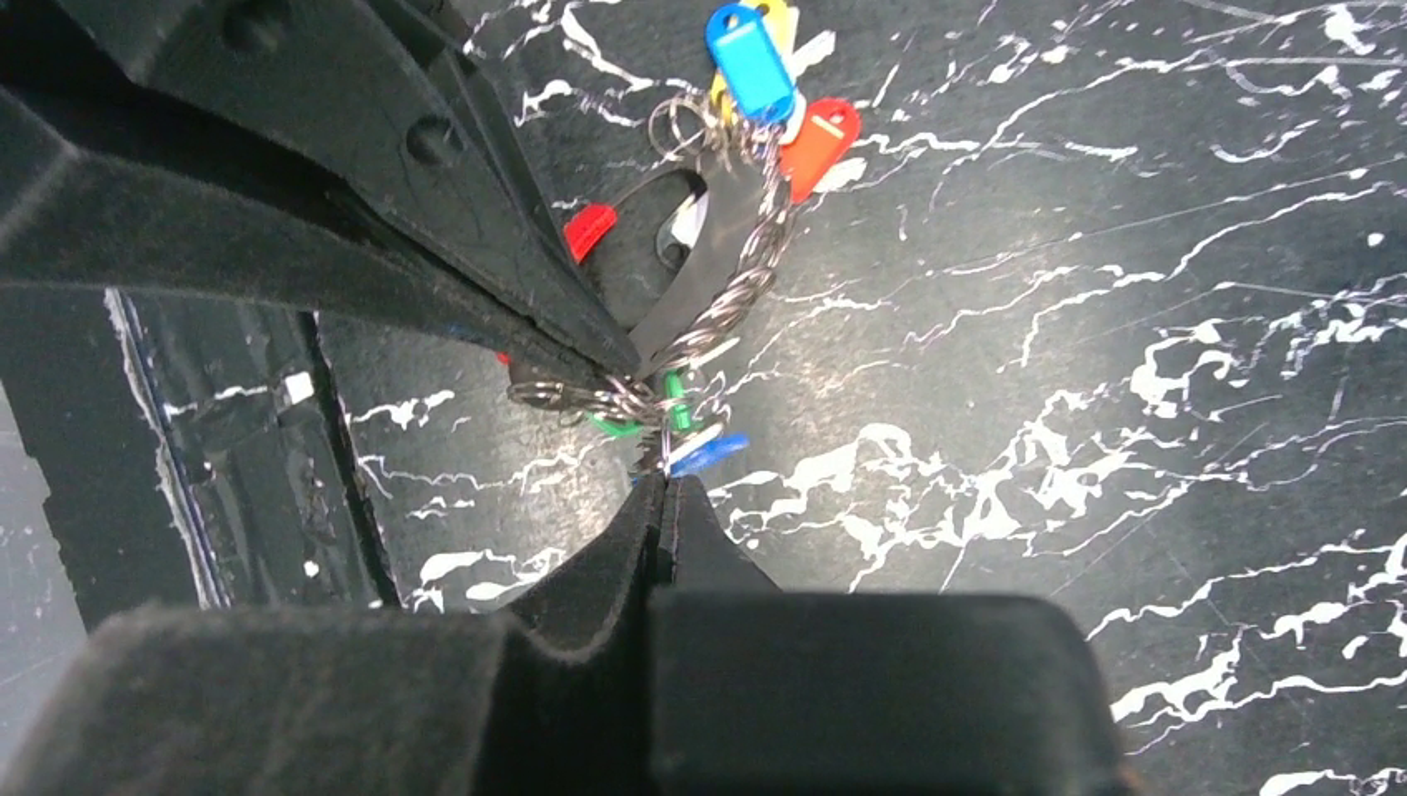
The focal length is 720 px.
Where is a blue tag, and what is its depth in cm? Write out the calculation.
Pixel: (740, 42)
Opposite edges: (726, 77), (777, 53)
Size in pixels = √((777 - 726)² + (77 - 53)²) = 56 px
True size ≈ 1.9 cm
Depth = focal length · true size / size in pixels = 720 · 1.9 / 56 = 24.4 cm
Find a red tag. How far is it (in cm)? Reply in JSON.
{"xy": [828, 133], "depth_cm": 26.7}
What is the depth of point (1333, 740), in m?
0.30
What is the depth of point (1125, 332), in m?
0.28
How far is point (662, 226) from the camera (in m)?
0.28
